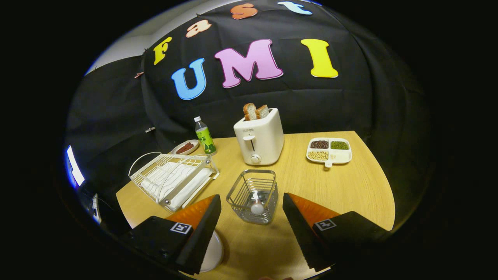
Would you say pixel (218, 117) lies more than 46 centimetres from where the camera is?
Yes
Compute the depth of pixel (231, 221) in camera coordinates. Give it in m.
About 0.238 metres
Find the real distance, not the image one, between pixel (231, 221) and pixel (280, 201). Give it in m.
About 0.126 metres
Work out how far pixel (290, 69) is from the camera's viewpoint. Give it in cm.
About 51.0 centimetres
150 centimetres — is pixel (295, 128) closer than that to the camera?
Yes
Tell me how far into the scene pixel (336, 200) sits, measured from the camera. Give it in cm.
About 21.4 centimetres
